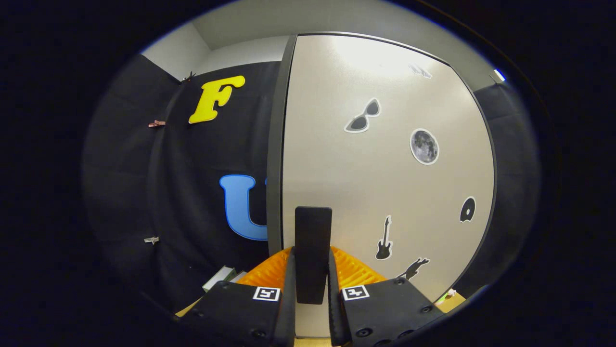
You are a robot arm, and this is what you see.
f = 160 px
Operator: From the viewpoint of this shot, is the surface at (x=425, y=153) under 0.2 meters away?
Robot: Yes.
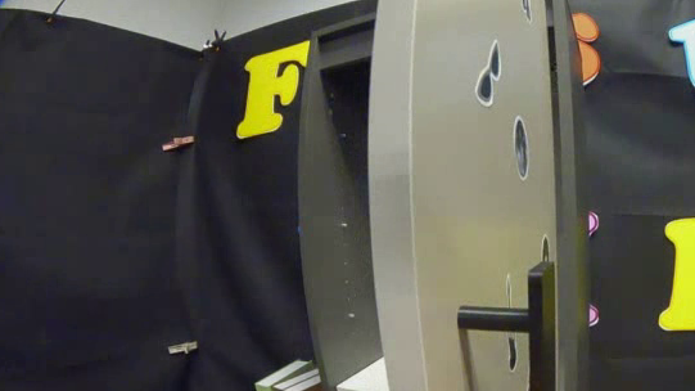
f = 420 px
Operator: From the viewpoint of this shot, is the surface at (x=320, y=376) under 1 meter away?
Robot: Yes.
